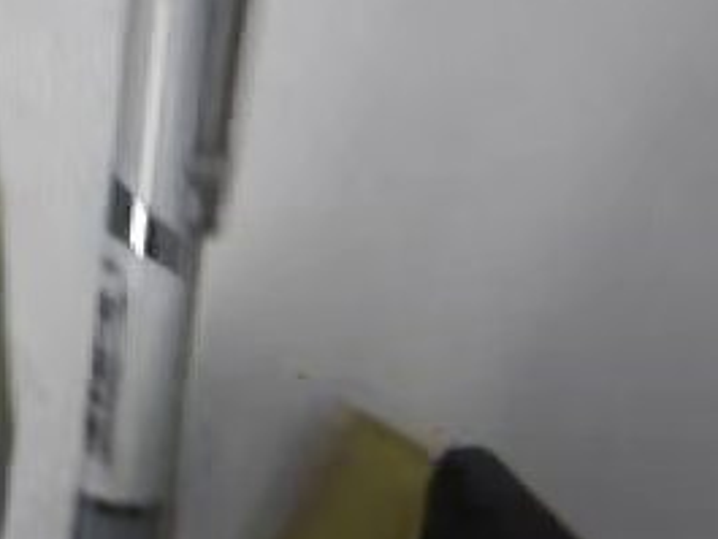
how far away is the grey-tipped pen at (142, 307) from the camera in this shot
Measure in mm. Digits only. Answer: 165
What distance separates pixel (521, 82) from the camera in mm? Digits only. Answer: 162
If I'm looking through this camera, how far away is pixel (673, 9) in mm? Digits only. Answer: 161
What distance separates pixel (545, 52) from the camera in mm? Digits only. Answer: 161
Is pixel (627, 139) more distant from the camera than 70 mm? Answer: yes
